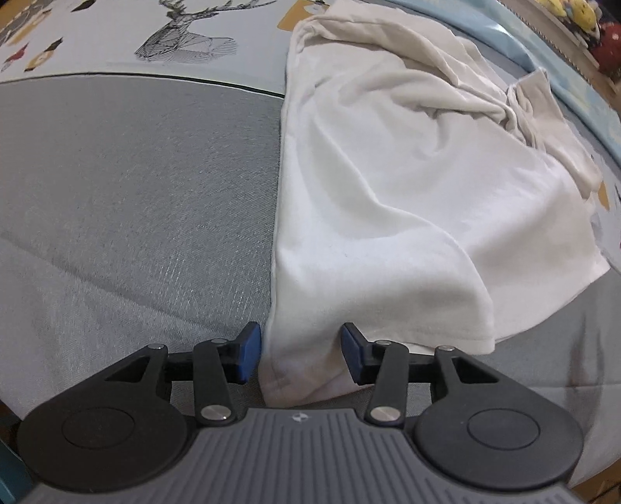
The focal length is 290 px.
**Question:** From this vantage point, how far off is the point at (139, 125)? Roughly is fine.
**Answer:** Roughly 205 millimeters.

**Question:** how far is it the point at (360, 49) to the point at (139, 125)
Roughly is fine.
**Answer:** Roughly 251 millimeters.

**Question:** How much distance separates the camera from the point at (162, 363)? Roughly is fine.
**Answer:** Roughly 81 millimeters.

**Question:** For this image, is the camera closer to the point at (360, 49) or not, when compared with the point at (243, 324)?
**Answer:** No.

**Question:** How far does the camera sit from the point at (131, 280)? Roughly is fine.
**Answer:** Roughly 171 millimeters.

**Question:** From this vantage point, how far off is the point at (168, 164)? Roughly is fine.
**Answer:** Roughly 199 millimeters.

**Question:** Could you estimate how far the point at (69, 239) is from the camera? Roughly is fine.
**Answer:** Roughly 169 millimeters.

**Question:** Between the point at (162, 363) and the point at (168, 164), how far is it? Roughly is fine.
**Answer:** Roughly 169 millimeters.

